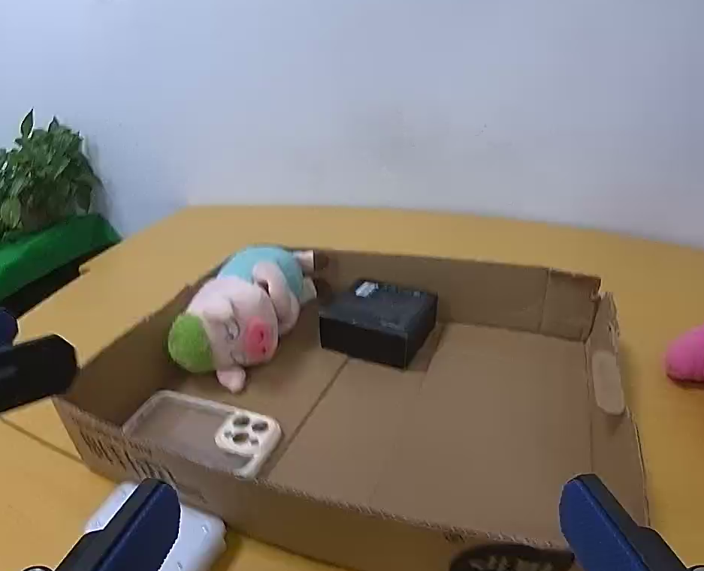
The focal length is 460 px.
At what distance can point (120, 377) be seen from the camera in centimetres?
39.3

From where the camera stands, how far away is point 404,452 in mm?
354

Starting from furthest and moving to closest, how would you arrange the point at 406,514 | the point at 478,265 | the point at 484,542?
the point at 478,265 > the point at 406,514 > the point at 484,542

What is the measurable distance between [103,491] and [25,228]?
1.154m

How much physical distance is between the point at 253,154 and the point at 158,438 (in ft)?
2.626

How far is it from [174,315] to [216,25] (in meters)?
0.797

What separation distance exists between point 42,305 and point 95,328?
0.655 ft

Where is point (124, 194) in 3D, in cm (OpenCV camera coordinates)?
(-66.1, -28.1, 121.7)

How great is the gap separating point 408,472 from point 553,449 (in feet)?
0.409

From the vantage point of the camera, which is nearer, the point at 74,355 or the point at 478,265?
the point at 74,355

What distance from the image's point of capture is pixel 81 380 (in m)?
0.349

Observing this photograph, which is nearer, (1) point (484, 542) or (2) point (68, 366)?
(2) point (68, 366)

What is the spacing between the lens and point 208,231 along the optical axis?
94.0 cm

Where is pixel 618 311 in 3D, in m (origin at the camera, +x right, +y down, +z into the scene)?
(0.359, 0.025, 0.549)

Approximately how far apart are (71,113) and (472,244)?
1215 mm

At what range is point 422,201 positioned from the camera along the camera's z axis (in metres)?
0.963

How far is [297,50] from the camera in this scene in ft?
2.943

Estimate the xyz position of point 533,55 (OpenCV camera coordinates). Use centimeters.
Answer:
(33.7, -45.0, 75.4)

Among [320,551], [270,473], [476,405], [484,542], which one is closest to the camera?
[484,542]

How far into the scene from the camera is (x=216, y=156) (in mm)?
1073

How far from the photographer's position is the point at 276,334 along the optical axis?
46.4 centimetres

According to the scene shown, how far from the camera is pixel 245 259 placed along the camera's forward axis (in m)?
0.500

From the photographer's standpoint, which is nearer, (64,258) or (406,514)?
(406,514)
